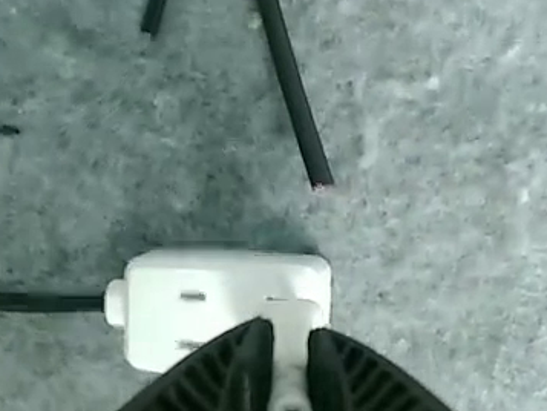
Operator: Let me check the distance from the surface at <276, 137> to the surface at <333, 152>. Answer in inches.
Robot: 0.6in
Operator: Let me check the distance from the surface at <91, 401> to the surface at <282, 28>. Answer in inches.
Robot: 4.4in
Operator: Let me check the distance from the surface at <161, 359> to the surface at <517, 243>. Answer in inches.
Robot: 3.6in
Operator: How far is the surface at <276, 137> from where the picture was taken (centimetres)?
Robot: 17.9cm
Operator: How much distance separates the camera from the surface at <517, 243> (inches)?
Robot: 6.6in
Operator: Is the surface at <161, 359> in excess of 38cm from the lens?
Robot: No
